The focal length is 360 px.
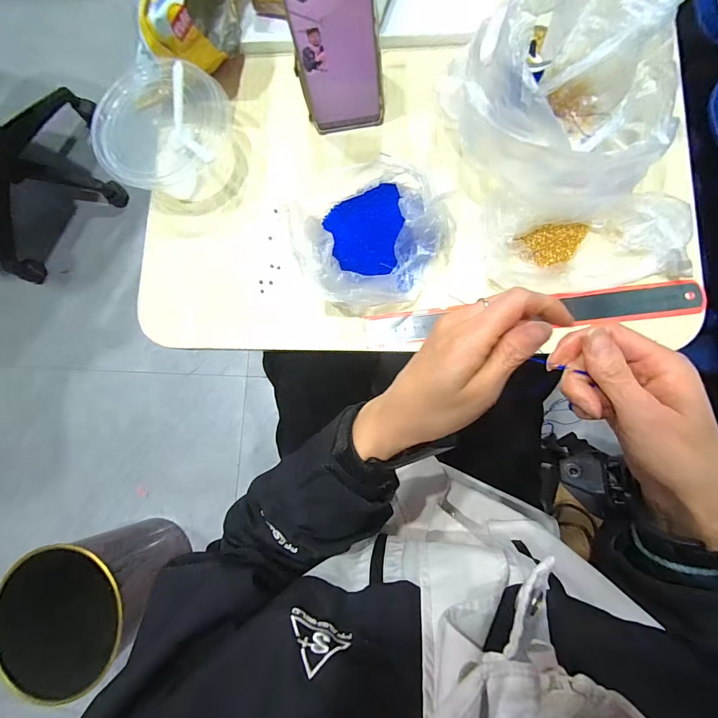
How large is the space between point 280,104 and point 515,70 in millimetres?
291

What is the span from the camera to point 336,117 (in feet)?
1.29

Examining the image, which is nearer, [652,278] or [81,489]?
[652,278]

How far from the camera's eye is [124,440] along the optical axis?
3.056ft

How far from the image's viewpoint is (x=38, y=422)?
967 millimetres

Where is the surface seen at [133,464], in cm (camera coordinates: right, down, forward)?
(-57.0, 26.7, 91.6)

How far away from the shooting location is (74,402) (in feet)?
3.01

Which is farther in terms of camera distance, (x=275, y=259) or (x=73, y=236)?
(x=73, y=236)

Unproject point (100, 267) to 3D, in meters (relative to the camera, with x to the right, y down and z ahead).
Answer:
(-0.729, -0.257, 1.021)

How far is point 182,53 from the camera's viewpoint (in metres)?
0.39

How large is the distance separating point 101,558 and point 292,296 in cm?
63.1

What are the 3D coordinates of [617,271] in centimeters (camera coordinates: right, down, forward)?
(25.6, -8.6, 35.9)

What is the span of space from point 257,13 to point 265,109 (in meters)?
0.12

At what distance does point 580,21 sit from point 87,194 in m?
1.19

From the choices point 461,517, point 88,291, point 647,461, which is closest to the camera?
point 647,461

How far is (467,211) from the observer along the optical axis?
1.282ft

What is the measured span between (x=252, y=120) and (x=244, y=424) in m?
0.66

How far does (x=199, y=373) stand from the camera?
914 millimetres

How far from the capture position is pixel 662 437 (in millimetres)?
194

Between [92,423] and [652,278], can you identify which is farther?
[92,423]

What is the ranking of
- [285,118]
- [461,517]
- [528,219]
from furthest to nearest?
[285,118]
[461,517]
[528,219]

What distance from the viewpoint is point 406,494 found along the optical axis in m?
0.41

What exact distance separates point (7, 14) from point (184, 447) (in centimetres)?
134.8
